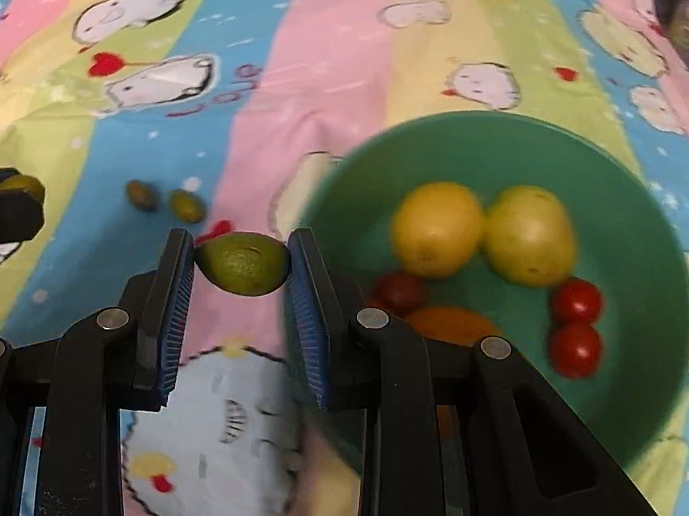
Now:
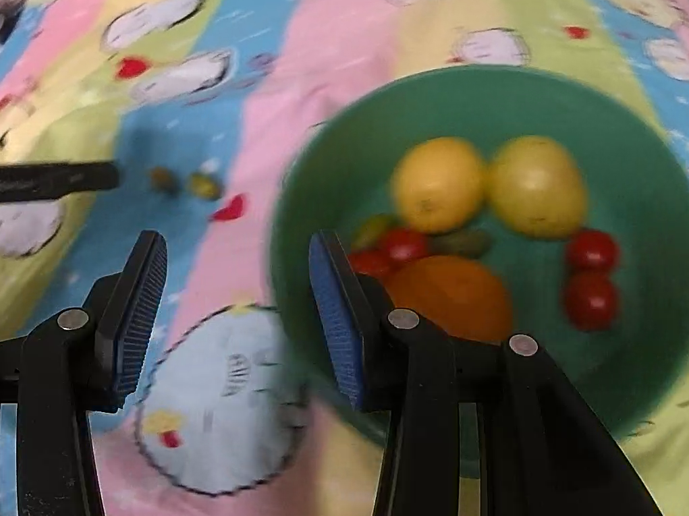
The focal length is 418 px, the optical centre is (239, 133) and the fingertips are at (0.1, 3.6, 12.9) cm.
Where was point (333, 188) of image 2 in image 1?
[334, 227]
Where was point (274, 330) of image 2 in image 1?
[275, 379]
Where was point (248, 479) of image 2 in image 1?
out of view
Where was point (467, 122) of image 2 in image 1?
[467, 167]
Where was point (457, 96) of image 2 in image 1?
[459, 140]
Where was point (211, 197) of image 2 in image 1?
[194, 220]
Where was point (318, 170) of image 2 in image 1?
[323, 210]
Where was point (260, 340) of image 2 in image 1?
[259, 388]
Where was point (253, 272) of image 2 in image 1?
[247, 311]
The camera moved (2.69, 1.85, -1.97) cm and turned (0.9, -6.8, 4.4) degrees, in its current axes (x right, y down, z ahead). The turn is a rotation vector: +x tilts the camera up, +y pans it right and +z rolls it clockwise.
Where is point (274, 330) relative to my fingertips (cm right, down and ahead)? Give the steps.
Match in image 1: (275, 379)
Lens distortion: significant, but it mostly cancels in the depth
Corrected for the turn = (275, 379) rotated by (-0.9, 6.8, -4.4) degrees = (346, 388)
Parallax in x = 346 − 274 = 72 px
Pixels from centre = 346 − 239 = 107 px
Depth = (focal length × move right − pixels from centre × move ahead) / parallax = (418 × 2.69 − 107 × (-1.97)) / 72 = (1124.42 − (-210.79)) / 72 = 1335.21 / 72 = 18.5 cm
Right of the camera ≈ 1.7 cm
Down from the camera ≈ 9.5 cm
Offset = (right, down, depth) − fingertips = (1.7, 9.5, 18.5) − (0.1, 3.6, 12.9) = (1.6, 5.9, 5.6) cm
Is that point where the fingertips would close? no
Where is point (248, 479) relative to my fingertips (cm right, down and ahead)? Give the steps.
Match in image 1: out of view, so can't triangulate
Estimated depth ≈ 12.5 cm
Right of the camera ≈ 0.4 cm
Down from the camera ≈ 13.9 cm
Offset = (right, down, depth) − fingertips = (0.4, 13.9, 12.5) − (0.1, 3.6, 12.9) = (0.3, 10.3, -0.4) cm
Is that point where the fingertips would close? no
